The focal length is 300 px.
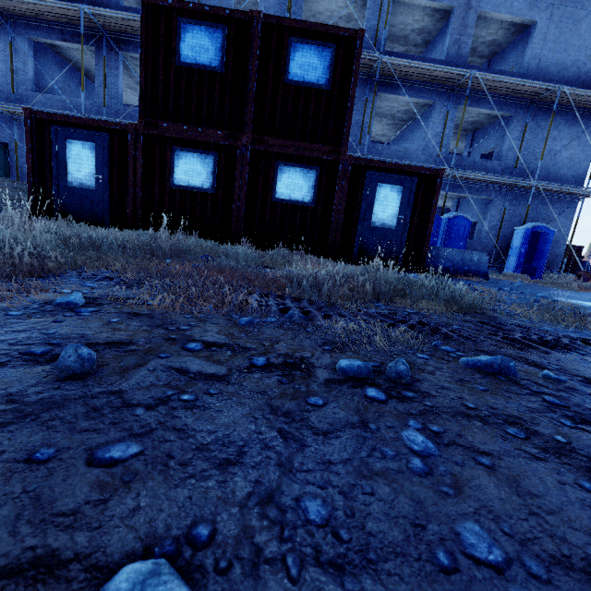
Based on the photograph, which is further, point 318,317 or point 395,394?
point 318,317

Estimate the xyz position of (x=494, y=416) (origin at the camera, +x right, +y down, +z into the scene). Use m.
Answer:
(0.71, 0.43, 1.06)

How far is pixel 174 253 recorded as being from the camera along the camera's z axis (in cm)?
390

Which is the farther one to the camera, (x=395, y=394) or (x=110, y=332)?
(x=110, y=332)

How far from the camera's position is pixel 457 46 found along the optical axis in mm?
13867

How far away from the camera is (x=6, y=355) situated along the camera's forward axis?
3.47ft

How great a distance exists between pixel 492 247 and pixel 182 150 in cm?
1595

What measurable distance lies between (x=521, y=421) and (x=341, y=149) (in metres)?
7.24

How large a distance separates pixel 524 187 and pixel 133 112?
63.4ft

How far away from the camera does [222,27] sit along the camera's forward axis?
21.5 ft

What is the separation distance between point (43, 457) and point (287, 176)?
7320mm

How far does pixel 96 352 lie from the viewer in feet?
3.82

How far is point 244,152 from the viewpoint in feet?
22.9

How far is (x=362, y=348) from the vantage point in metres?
1.59

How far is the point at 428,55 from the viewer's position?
55.0ft

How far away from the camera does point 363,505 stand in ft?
2.07

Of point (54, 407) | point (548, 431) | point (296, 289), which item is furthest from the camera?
point (296, 289)

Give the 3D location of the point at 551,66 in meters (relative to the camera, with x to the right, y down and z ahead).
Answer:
(12.31, -10.98, 14.20)

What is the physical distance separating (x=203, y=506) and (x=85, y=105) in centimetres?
1877

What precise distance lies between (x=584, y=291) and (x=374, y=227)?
269 inches

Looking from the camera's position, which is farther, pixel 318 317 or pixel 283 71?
pixel 283 71

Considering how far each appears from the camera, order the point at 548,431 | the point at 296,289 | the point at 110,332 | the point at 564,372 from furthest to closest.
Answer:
the point at 296,289 → the point at 564,372 → the point at 110,332 → the point at 548,431

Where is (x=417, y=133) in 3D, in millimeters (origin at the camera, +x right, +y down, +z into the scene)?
(7065, -9358, 17062)
